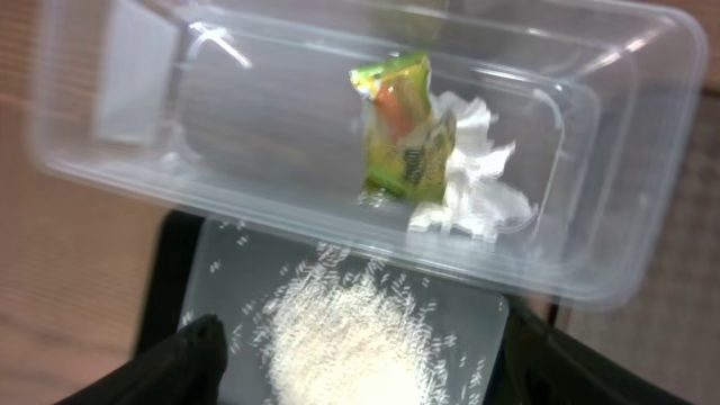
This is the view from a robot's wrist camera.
The yellow-green-orange snack wrapper seen at (408, 141) sits 16.5 cm from the gripper's fingertips.
